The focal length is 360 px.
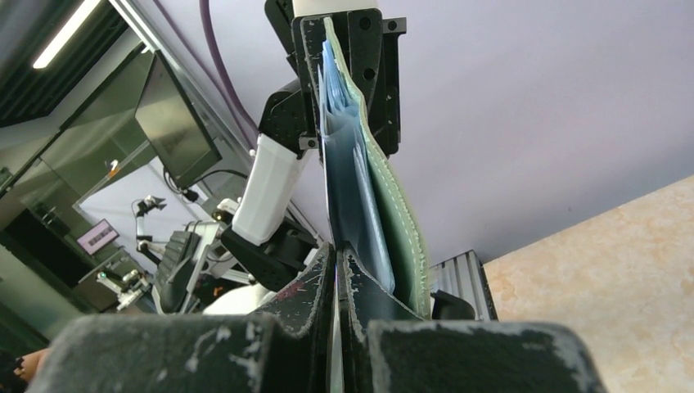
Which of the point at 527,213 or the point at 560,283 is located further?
the point at 527,213

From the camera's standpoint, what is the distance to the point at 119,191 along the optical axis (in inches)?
131.23

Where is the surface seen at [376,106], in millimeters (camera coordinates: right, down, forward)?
(21, -65, 249)

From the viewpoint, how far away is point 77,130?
12.267 feet

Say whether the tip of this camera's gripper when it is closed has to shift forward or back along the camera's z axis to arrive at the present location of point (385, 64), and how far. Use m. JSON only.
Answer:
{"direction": "forward", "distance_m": 0.109}

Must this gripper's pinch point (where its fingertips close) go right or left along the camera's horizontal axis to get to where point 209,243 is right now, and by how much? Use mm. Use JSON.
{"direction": "left", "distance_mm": 230}

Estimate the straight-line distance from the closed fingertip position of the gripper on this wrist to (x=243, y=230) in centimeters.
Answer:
36.7

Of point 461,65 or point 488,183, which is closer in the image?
point 461,65

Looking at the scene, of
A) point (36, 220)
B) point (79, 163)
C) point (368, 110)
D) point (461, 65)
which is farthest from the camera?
point (36, 220)

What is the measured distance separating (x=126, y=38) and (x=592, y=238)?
3.905m

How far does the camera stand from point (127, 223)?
10.832 feet

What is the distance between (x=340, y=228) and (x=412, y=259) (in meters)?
0.029

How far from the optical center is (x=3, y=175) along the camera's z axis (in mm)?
3769

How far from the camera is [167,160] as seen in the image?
0.798m

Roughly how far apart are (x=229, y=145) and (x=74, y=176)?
4.243m

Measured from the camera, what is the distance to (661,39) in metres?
0.564

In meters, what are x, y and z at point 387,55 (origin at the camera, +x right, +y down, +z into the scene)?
(0.029, -0.104, 0.257)

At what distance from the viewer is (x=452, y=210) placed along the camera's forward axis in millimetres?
762

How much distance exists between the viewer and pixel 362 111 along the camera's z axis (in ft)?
0.411

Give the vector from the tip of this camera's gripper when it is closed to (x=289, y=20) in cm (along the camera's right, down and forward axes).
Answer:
(-4.8, -18.1, 16.9)

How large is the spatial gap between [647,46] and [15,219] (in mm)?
5665

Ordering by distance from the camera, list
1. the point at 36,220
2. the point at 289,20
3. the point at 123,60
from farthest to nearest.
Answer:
the point at 36,220, the point at 123,60, the point at 289,20

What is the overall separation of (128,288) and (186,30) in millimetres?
2859

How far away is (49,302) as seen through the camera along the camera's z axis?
4178mm

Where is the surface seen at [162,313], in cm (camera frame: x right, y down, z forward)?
(-31.5, 19.5, 59.9)

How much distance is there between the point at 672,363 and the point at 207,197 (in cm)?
294.5

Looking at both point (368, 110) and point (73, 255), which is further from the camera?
point (73, 255)
